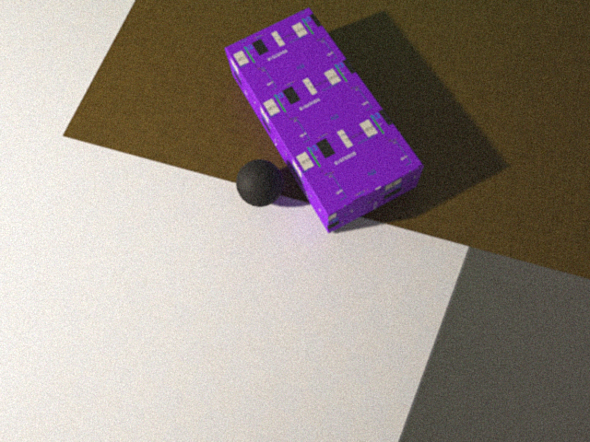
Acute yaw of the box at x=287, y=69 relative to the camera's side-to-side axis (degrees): 62°
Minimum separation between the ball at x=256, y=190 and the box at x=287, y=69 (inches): 0.4 in
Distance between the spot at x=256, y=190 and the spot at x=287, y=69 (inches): 4.4 in
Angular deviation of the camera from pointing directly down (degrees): 21°
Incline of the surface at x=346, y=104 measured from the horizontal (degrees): 0°
